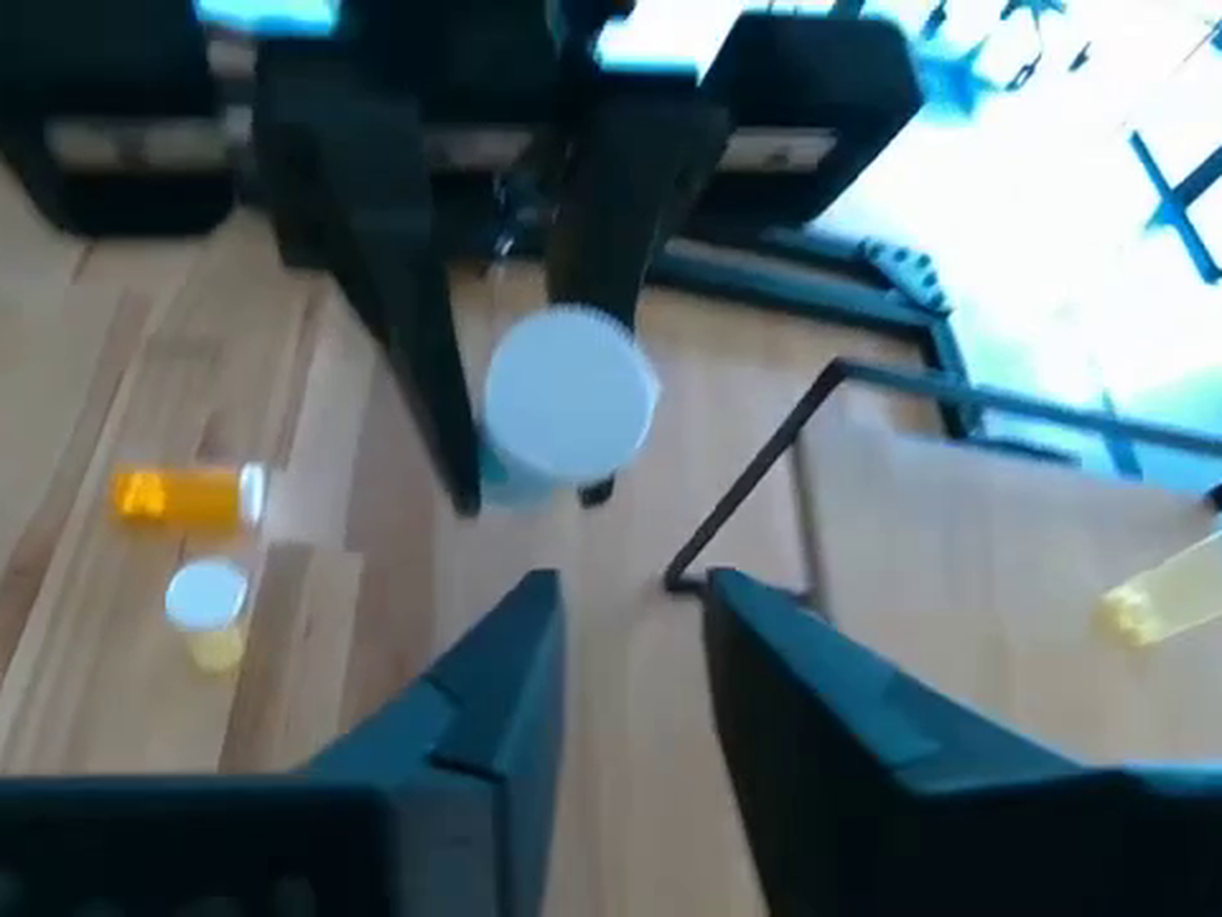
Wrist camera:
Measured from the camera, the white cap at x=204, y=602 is 30.4 cm away.
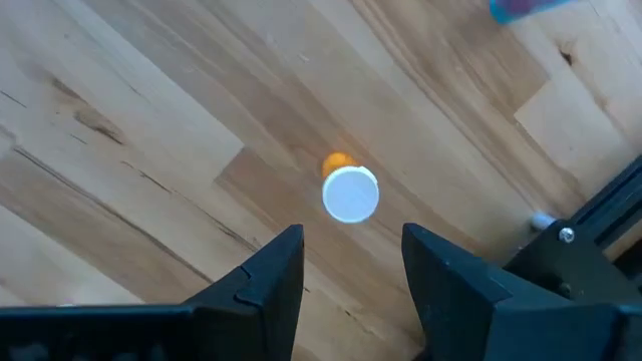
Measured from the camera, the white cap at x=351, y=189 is 14.8 cm away.
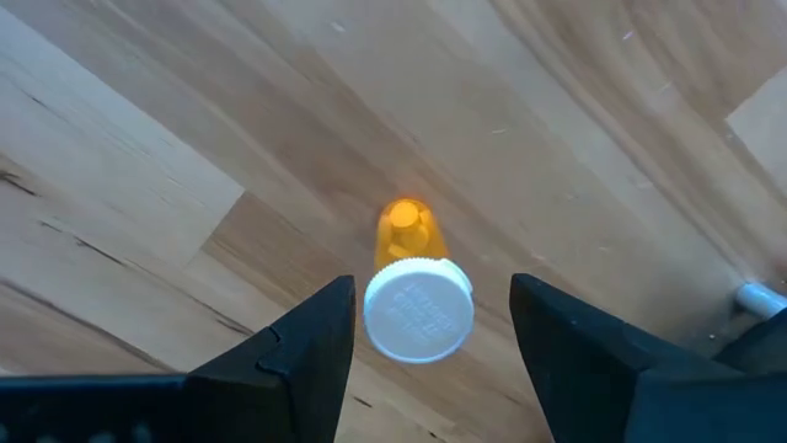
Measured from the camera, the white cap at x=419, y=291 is 8.9 cm away.
